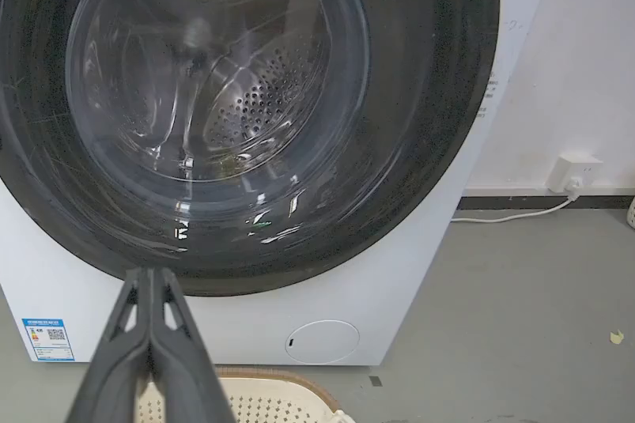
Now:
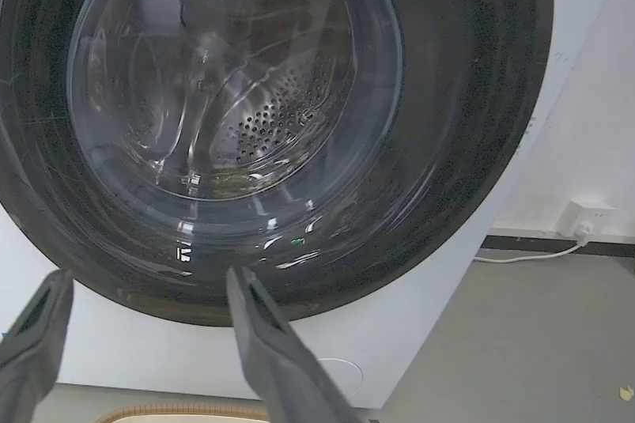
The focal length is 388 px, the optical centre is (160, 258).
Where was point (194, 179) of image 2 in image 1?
[188, 162]
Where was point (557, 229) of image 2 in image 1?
[548, 186]
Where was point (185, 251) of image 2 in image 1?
[182, 230]
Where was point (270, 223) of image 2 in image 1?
[259, 198]
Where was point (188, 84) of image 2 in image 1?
[178, 71]
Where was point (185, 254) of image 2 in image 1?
[182, 233]
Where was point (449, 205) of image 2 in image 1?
[421, 169]
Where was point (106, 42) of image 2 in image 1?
[97, 46]
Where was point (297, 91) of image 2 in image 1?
[283, 71]
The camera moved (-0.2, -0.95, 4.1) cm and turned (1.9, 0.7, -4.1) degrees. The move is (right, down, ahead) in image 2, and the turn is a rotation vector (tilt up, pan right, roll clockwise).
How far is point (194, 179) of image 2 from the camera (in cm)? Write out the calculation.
Match in image 1: (188, 162)
Lens distortion: small
Corrected for the turn = (188, 162) rotated by (-1.9, -0.7, 4.1) degrees = (189, 178)
Disparity in x = 189 - 194 = -5 px, too small to triangulate
Depth: about 44.9 cm
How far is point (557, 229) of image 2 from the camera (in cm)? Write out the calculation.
Match in image 1: (548, 186)
Lens distortion: too large to triangulate
Depth: about 95.7 cm
